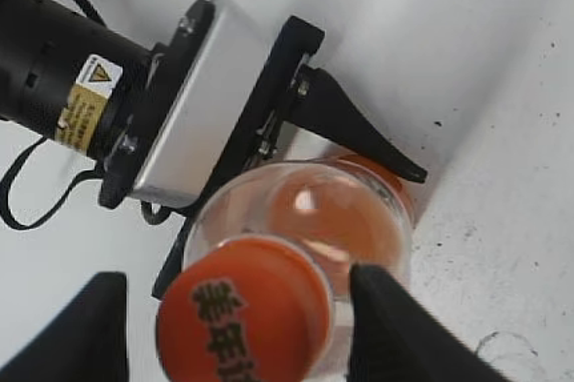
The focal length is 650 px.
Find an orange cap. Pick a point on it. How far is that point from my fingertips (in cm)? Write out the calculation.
Where the fingertips would meet: at (238, 320), depth ≈ 12.1 cm
Orange cap: at (244, 318), depth ≈ 11.2 cm
Forward = object depth − fingertip depth = 11.2 − 12.1 = -0.9 cm
Right of the fingertips ≈ 0.1 cm
Down from the fingertips ≈ -0.2 cm
Straight-line distance = √(forward² + right² + down²) = √((-0.9)² + 0.1² + (-0.2)²) = 0.9 cm
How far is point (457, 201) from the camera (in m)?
0.332
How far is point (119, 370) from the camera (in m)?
0.110
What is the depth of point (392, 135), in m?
0.340
